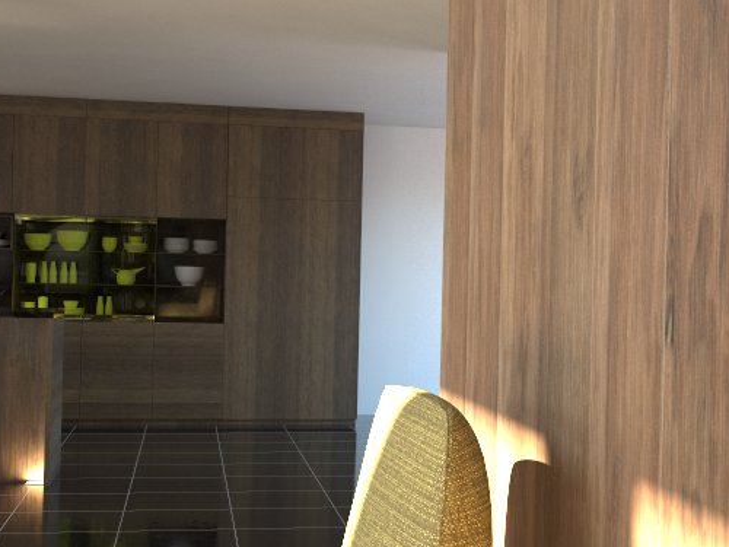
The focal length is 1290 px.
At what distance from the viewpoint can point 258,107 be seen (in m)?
11.0

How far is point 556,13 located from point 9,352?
6.38 meters

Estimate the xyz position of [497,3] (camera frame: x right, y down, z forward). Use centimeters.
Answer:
(27, -54, 258)

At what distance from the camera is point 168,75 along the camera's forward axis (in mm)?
9409

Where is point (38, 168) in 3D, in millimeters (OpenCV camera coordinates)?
(-2646, -857, 10820)

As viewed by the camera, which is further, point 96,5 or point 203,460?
point 203,460

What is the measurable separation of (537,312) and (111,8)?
532 cm

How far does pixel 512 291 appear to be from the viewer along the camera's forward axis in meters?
2.41

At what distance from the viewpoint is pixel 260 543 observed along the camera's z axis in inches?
246

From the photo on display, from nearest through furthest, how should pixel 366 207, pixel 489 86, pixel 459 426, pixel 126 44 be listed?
pixel 459 426
pixel 489 86
pixel 126 44
pixel 366 207

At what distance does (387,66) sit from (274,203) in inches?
106

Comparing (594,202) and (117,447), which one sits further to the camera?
(117,447)

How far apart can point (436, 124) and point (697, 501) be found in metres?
10.5

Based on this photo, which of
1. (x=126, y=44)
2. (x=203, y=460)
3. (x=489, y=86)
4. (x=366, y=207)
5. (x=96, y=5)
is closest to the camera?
(x=489, y=86)

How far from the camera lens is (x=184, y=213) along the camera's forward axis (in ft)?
36.0

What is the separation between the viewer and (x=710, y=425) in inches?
57.8

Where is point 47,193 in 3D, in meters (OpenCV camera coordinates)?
(-2.58, -0.66, 10.83)

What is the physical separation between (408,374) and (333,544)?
5943 millimetres

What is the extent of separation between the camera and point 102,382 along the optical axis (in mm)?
10895

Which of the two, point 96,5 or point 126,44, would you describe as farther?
point 126,44

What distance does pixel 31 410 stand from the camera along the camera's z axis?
800 cm

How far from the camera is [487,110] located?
104 inches

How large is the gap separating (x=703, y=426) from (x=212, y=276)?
1046 cm
